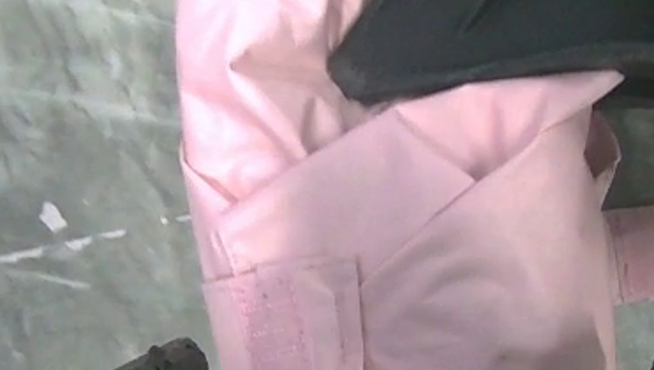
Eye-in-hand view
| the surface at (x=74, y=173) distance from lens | 24.5 cm |
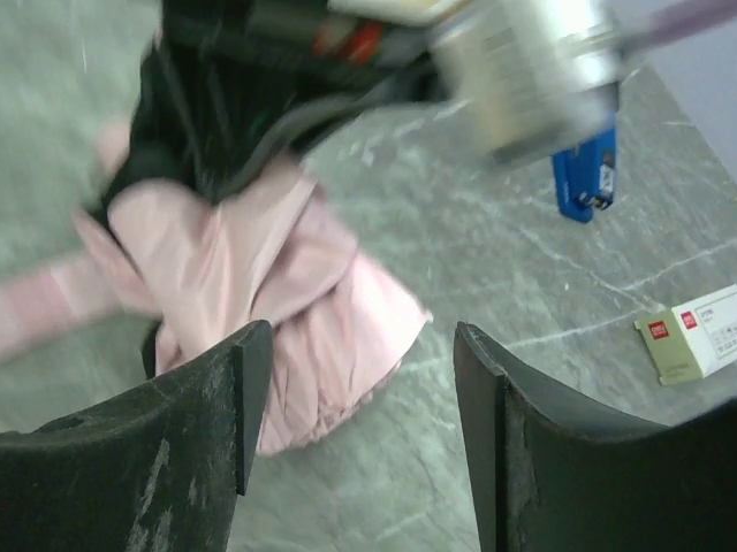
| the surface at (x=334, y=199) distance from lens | 30.7 cm |
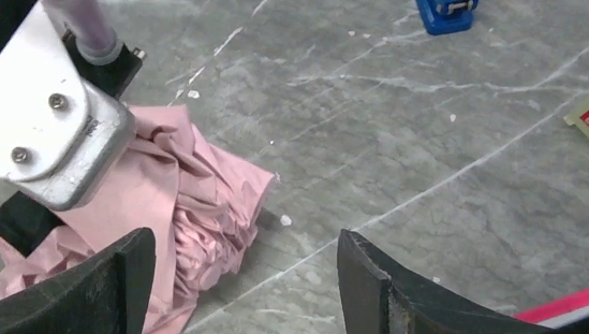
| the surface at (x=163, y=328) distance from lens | 27.0 cm |
